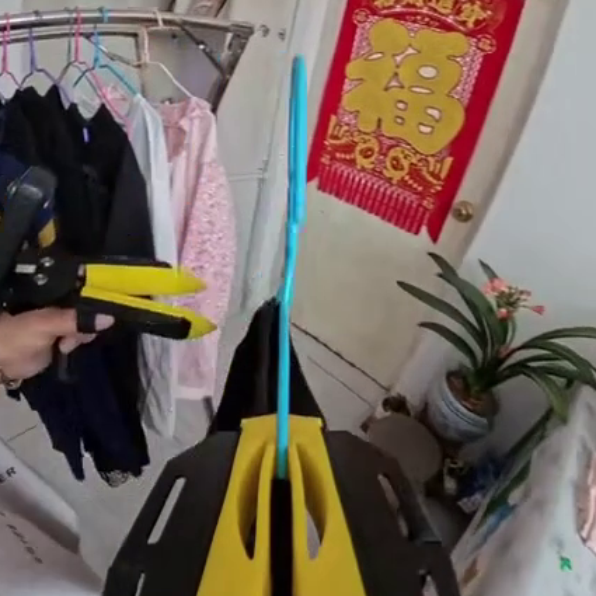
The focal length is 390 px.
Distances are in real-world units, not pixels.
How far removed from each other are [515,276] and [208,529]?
4.795ft

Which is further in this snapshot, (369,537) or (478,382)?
(478,382)

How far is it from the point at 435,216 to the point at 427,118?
39.1 cm

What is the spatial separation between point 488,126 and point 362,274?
84.5 cm

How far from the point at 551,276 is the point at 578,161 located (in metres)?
0.39

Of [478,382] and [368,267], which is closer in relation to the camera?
[478,382]

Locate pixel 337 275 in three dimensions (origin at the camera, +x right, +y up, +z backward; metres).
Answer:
(0.190, 0.113, -1.956)

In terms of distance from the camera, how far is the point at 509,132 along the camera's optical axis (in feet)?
4.28

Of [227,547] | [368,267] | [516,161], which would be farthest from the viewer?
[368,267]

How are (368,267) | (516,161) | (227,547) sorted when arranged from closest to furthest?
(227,547), (516,161), (368,267)

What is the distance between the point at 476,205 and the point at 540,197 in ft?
0.99

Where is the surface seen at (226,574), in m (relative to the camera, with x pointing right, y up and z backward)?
(-0.013, -0.050, -0.059)

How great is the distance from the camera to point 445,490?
4.093 ft

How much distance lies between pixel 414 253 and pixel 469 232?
25.5 centimetres

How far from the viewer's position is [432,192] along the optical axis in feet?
5.12

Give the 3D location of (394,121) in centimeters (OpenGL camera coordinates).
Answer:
(39.1, 73.7, -157.8)

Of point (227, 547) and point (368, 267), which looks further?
point (368, 267)

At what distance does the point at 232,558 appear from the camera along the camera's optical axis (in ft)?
0.20

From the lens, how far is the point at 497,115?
131.5 cm

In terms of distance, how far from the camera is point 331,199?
185.4cm

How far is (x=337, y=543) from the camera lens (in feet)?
0.22

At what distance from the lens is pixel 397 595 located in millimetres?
55

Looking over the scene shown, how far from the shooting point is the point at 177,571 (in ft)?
0.19
